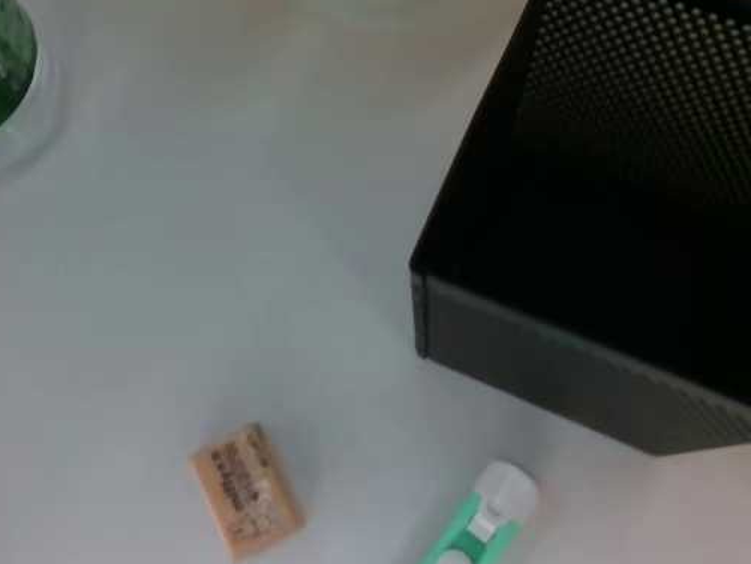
Input: With columns numbered from the right edge, is the column shift that would bring the eraser to the centre negative or positive?
Output: negative
Input: In an unaltered print of this photo, which half, right or left, should you tell a friend to check for the eraser?
Output: left
